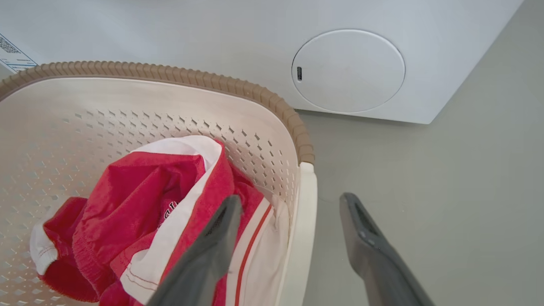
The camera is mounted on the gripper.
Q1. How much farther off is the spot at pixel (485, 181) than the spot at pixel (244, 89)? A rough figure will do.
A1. 104 mm

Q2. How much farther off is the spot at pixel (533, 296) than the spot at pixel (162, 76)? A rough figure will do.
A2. 33 mm

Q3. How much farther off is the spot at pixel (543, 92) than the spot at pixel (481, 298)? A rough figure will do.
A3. 52 mm

